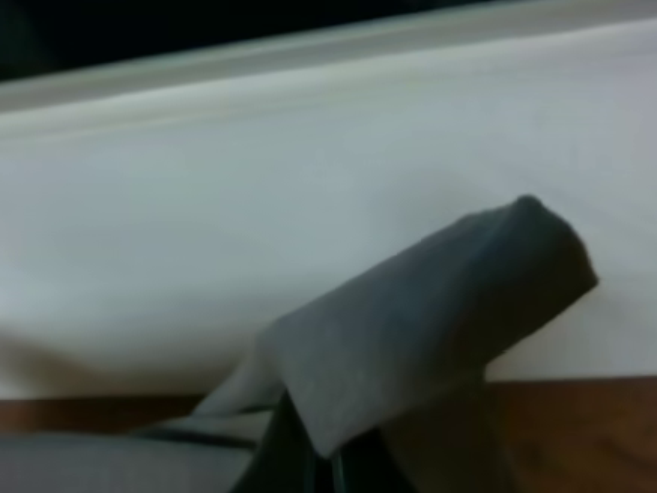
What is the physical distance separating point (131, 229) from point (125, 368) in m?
0.222

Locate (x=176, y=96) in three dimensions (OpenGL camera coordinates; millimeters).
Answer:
(-107, 105, -338)

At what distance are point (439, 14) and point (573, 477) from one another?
42.0 cm

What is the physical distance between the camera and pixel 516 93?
12.42 inches

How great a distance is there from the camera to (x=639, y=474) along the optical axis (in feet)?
1.467

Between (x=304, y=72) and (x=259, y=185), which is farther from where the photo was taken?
(x=259, y=185)

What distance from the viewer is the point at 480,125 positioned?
33.0 cm

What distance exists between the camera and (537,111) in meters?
0.322

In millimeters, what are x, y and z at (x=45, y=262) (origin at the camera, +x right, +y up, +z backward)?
(-260, -14, -442)

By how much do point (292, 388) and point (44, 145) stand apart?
361 millimetres

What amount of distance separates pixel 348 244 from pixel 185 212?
0.442 feet

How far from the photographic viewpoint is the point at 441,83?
31.6cm

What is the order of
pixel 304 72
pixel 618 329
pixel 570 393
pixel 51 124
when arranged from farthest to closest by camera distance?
pixel 570 393, pixel 618 329, pixel 51 124, pixel 304 72

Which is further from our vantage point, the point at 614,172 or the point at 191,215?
the point at 191,215

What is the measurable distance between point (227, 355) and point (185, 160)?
241 mm

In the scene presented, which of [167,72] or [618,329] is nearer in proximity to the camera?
[167,72]

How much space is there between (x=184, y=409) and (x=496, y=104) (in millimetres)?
475

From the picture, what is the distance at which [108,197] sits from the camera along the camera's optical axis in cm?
39.0

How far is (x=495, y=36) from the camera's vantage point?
303 millimetres

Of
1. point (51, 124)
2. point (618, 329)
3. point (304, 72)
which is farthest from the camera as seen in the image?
point (618, 329)

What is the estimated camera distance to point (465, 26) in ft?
1.022

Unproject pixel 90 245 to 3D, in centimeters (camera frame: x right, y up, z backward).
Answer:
(-20.9, 0.1, -42.4)

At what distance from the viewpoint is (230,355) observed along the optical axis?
52.5 cm
